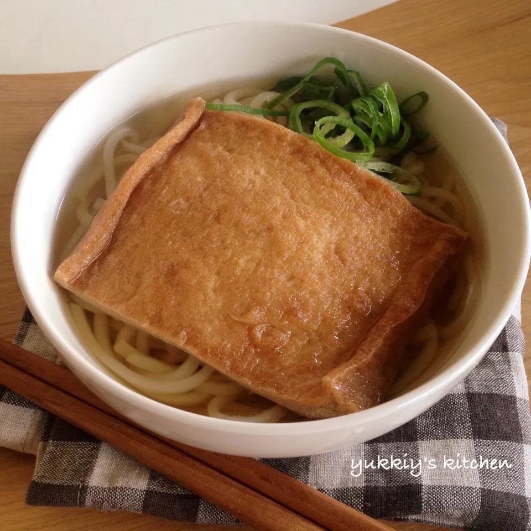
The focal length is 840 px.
Prompt: Please work out how wide the fried tofu slice is. Measure in cm. Roughly is fine. Digits only.
Response: 8

